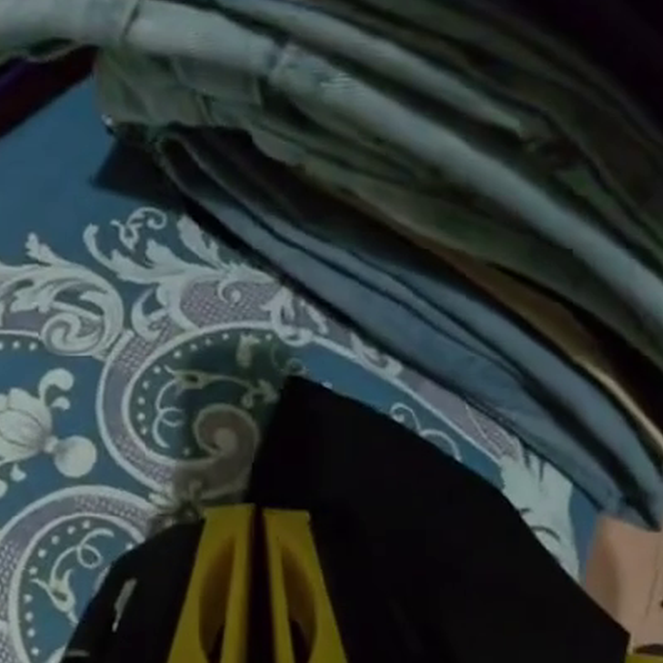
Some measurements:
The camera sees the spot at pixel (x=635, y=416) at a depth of 279 mm.
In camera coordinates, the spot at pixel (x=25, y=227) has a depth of 277 mm.
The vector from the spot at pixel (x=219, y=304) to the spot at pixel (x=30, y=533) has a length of 178 mm.
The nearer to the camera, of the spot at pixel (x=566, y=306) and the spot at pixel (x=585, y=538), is the spot at pixel (x=566, y=306).
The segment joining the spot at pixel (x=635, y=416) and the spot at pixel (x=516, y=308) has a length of 109 mm.
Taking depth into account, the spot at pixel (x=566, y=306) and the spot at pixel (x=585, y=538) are 204 mm apart.
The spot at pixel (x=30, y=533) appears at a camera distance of 196 mm.
